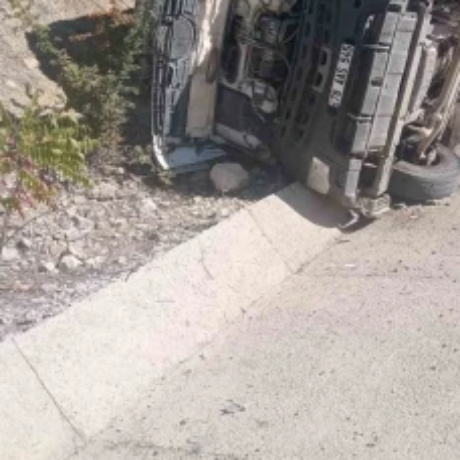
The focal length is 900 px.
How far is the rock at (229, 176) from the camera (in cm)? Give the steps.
Opposite edges: (209, 178), (249, 178)
True size ≈ 25.3 cm
Apparent size = 249 - 209 = 40 px
Distance = focal length * true size / apparent size = 900 * 25.3 / 40 = 569.2 cm
